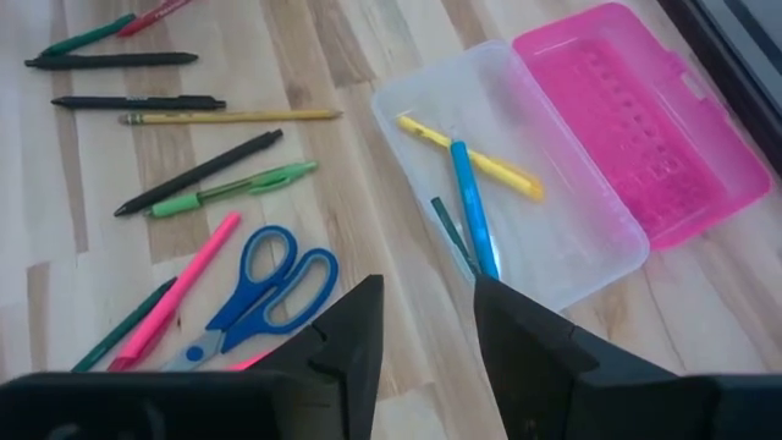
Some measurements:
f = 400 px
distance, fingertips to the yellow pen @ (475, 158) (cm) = 25
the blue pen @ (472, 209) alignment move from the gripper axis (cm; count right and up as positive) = (5, -4)
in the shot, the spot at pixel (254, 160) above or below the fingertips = above
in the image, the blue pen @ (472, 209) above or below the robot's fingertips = above
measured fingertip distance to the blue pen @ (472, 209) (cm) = 21
